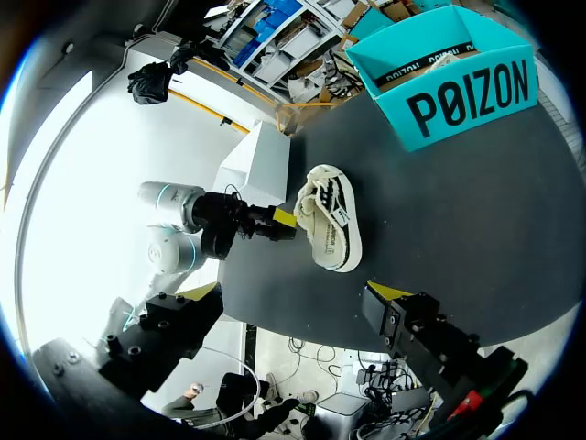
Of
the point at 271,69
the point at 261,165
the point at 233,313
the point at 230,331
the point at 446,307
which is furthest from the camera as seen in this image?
the point at 271,69

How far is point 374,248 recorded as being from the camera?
33.4 cm

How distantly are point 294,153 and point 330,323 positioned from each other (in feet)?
1.80

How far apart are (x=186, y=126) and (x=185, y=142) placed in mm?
210

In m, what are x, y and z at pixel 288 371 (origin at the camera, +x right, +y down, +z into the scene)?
(-0.041, 1.248, 1.205)

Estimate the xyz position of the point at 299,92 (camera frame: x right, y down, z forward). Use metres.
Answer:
(0.077, -1.653, 2.145)

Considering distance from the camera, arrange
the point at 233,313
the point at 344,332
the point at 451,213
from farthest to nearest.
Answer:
the point at 233,313 → the point at 344,332 → the point at 451,213

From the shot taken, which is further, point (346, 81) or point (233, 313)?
point (346, 81)

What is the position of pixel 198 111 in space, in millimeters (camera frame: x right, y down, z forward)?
(-1074, -1198, 1731)

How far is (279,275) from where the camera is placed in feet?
1.67

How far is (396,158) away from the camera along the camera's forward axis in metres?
0.35

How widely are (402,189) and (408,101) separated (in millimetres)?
167

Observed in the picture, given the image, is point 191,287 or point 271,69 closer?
point 191,287

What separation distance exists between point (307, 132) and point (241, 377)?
1641 millimetres

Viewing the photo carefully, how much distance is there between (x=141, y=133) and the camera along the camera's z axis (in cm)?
126.9

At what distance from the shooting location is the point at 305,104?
6.302 feet

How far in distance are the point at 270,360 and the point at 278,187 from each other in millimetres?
1590

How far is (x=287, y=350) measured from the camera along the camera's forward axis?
1.30 m

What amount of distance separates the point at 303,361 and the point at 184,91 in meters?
2.92

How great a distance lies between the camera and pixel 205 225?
31.2cm

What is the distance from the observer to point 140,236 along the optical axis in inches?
46.82

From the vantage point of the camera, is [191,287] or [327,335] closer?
[327,335]

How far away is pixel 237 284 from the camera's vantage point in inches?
26.34
